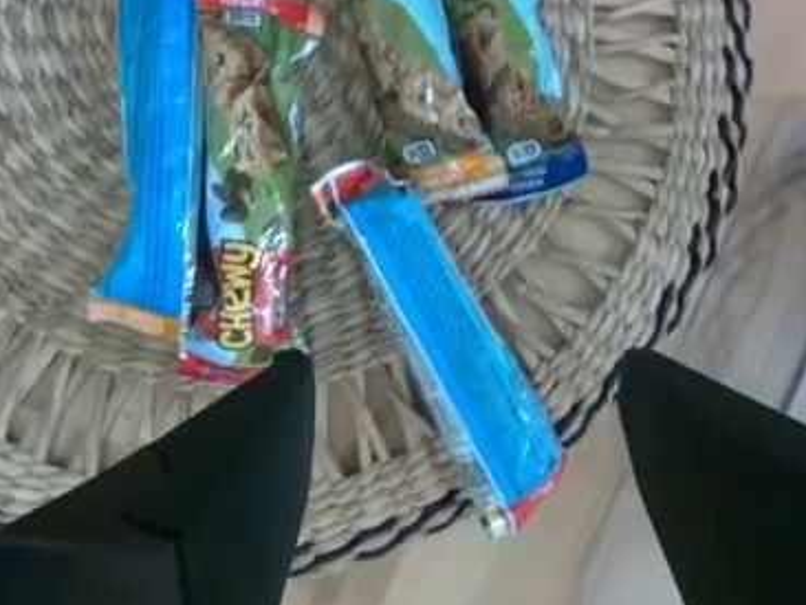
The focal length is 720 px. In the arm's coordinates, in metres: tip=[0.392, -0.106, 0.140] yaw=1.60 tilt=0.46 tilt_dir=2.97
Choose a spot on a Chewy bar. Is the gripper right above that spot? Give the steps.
Chewy bar: at (481, 394)
Spot straight below the gripper: (413, 355)
Gap right in the picture ≈ 0.022 m
Gap up in the picture ≈ -0.013 m
Picture right, in the arm's axes = (cos(yaw), sin(yaw)) = (cos(1.60), sin(1.60)) = (-0.029, 1.000)
Picture up, in the arm's axes = (-sin(yaw), cos(yaw)) = (-1.000, -0.029)
Move = gap right × picture right + gap up × picture up = 0.022 × (-0.029, 1.000) + (-0.013) × (-1.000, -0.029) = (0.012, 0.022) m
Goal = tip + move = (0.392, -0.106) + (0.012, 0.022) = (0.404, -0.084) m
Length of the move = √(0.012² + 0.022²) = 0.025 m
Lined up (within 0.02 m)? 0.025 ≥ 0.02, so no
